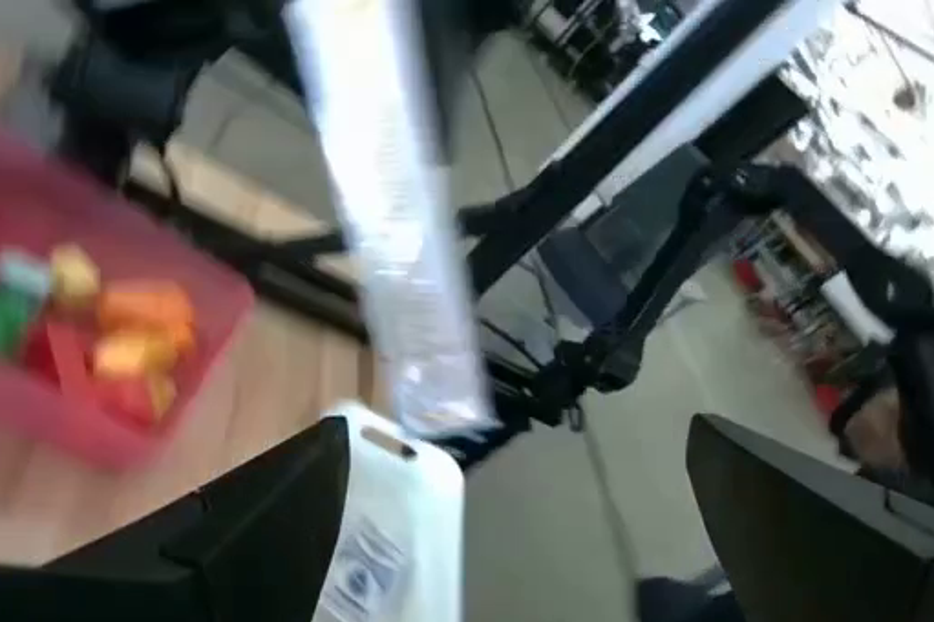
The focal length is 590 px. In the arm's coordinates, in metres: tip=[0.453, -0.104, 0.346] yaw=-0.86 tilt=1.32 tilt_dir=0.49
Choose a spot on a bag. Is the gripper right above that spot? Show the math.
Bag: at (386, 203)
Going straight down, the gripper lands: below the picture
Offset right in the picture: about -0.041 m
Offset up in the picture: about 0.032 m
Picture right, in the arm's axes = (cos(yaw), sin(yaw)) = (cos(-0.86), sin(-0.86)) = (0.652, -0.758)
Picture up, in the arm's axes = (-sin(yaw), cos(yaw)) = (0.758, 0.652)
Move = offset right * picture right + offset up * picture up = -0.041 * (0.652, -0.758) + 0.032 * (0.758, 0.652) = (-0.002, 0.052) m
Target = tip + move = (0.453, -0.104) + (-0.002, 0.052) = (0.451, -0.052) m
Distance to move = sqrt((-0.002)^2 + 0.052^2) = 0.052 m
Lined up (within 0.02 m)? 0.052 >= 0.02, so no
